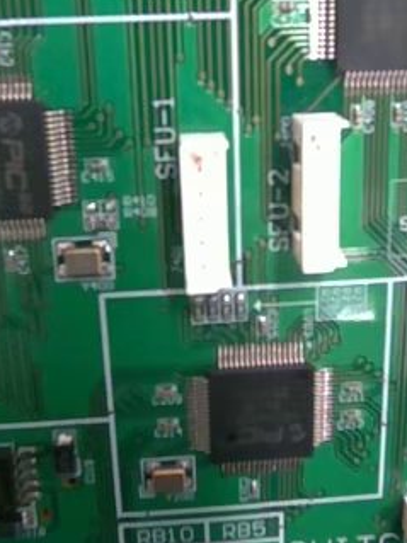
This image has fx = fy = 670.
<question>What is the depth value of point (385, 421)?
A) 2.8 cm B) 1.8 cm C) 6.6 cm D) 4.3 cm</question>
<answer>C</answer>
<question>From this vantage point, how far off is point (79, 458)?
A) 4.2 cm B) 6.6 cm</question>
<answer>B</answer>
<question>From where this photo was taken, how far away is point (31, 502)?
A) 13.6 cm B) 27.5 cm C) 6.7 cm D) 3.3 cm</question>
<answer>C</answer>
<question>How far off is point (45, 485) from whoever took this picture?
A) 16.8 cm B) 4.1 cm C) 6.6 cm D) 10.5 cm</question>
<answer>C</answer>
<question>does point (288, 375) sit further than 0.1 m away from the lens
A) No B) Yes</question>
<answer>A</answer>
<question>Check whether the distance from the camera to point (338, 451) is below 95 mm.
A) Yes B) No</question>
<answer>A</answer>
